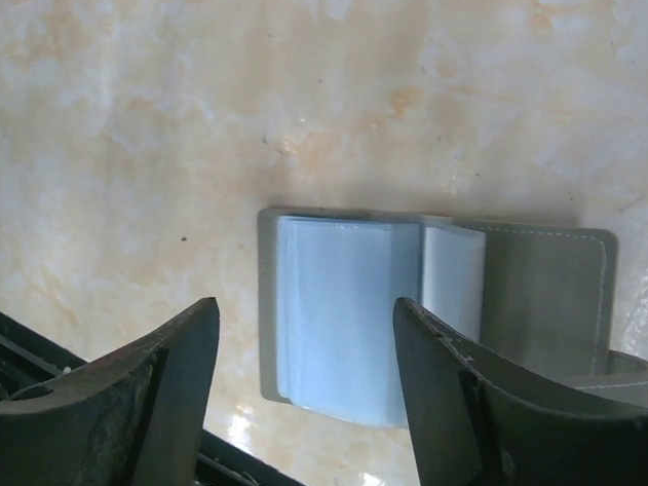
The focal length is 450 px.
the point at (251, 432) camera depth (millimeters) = 255
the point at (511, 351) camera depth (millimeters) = 185
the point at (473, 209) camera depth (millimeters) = 191
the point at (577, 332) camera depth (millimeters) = 177
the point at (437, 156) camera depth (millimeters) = 194
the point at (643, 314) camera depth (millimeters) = 171
